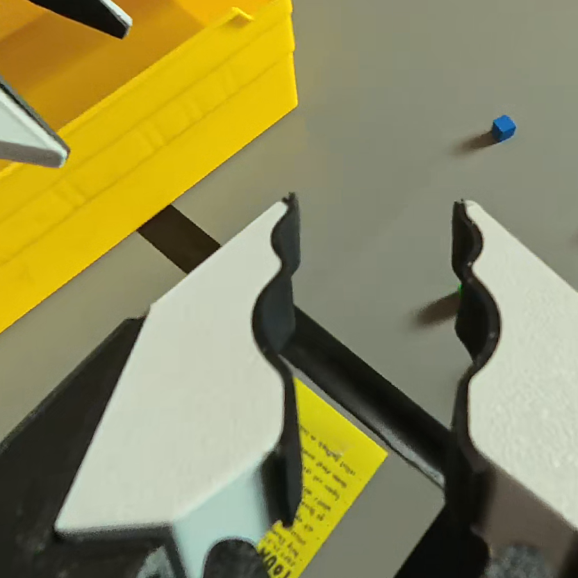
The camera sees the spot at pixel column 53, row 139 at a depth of 14.1 centimetres.
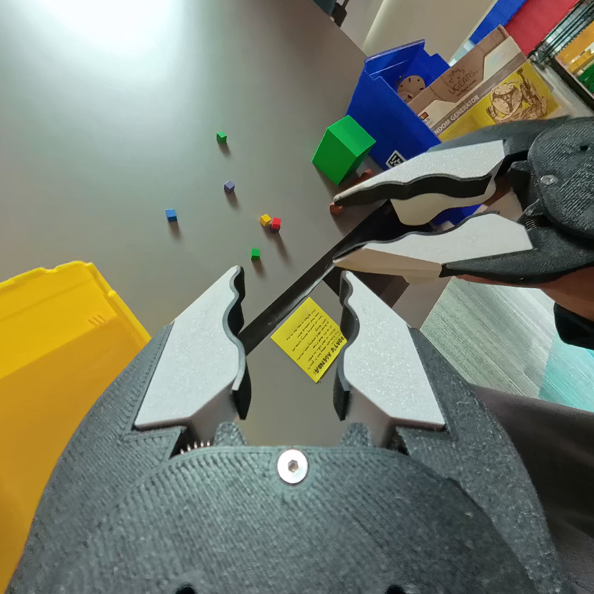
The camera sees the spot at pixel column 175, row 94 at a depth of 36.6 centimetres.
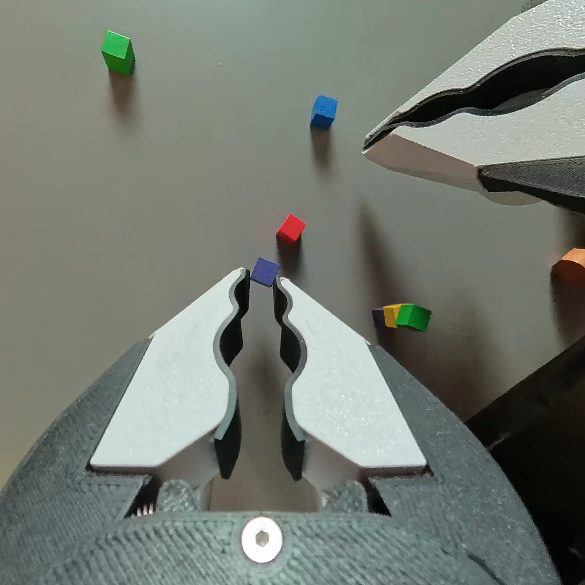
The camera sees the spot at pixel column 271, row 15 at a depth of 17.9 centimetres.
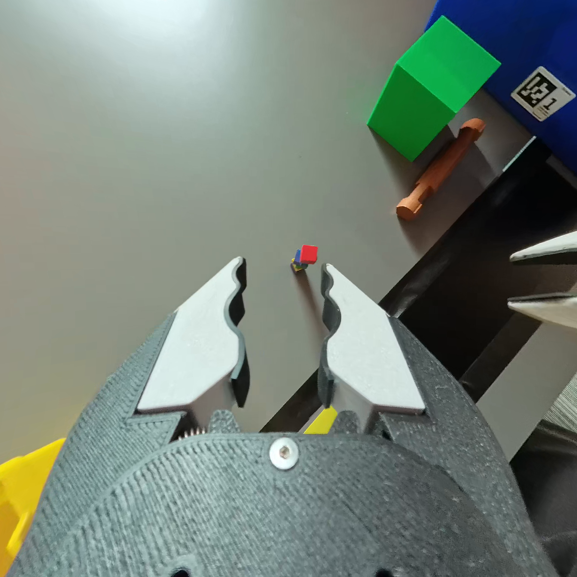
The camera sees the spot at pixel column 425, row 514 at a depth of 4.2 centimetres.
